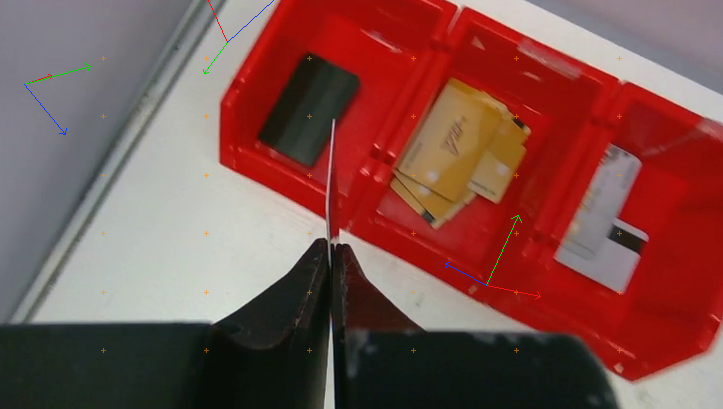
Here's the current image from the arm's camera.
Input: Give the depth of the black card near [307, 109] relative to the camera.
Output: That's 361 mm.
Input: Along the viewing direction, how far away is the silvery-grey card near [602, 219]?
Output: That's 344 mm.
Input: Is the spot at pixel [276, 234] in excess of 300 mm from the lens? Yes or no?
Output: yes
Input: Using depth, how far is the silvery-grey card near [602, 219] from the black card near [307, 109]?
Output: About 261 mm.
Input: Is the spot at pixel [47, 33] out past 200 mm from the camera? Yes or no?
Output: yes
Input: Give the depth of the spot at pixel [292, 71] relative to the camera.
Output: I'd say 361 mm.
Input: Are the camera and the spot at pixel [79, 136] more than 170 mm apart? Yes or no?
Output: yes
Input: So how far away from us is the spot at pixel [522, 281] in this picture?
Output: 291 mm or so.
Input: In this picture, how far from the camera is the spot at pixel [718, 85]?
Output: The depth is 361 mm.
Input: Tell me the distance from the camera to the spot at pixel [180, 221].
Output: 368 mm or so.
